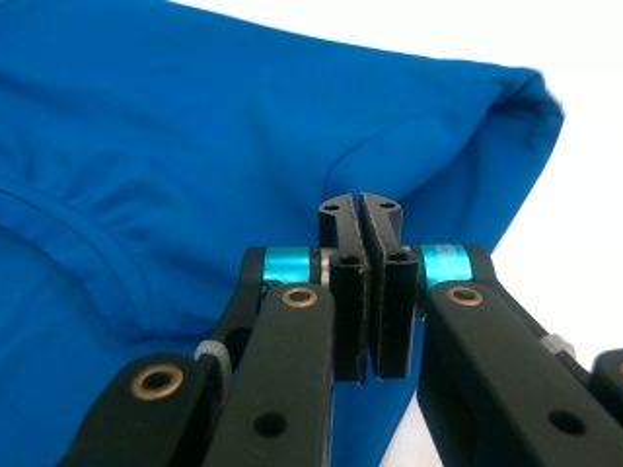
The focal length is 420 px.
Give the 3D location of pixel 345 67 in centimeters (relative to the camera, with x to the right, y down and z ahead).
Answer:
(1.8, -8.9, 22.7)

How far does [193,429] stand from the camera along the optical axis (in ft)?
0.171

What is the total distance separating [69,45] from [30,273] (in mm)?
135

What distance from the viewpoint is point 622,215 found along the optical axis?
0.167m

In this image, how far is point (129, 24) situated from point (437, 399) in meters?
0.267

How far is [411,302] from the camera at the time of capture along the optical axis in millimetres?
88

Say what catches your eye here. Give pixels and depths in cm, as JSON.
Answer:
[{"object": "shirt", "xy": [143, 125], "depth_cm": 21.1}]

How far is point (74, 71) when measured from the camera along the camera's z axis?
228mm

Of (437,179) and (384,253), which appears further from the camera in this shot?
(437,179)

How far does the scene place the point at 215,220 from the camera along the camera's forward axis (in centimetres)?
17.6

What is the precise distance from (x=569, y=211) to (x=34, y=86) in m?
0.266

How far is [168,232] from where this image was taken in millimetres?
172

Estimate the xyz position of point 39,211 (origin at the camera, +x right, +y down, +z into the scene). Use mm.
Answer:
(-119, -10, 185)

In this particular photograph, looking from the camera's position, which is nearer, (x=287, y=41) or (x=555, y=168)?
(x=555, y=168)

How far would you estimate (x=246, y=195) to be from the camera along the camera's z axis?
0.184 metres

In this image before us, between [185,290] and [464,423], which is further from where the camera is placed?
[185,290]

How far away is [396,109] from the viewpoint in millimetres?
205

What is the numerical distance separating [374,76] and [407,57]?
0.024 metres
